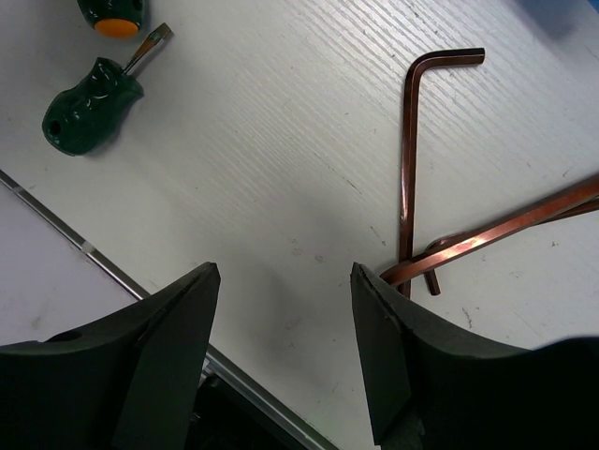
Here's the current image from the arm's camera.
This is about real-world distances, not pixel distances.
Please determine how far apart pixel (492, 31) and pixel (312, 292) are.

Roughly 18.1 cm

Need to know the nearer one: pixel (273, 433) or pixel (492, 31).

Pixel (492, 31)

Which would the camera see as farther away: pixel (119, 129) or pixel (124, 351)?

Pixel (119, 129)

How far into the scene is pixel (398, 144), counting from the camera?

Roughly 21.1 cm

